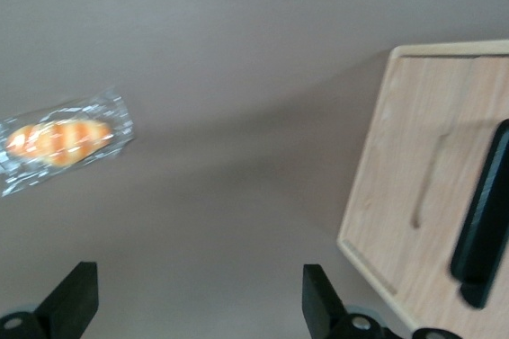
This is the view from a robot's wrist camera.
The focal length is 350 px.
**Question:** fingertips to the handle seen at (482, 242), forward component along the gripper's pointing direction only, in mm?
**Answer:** 146

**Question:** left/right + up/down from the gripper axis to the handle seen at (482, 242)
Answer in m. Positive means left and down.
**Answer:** [-0.252, 0.068]

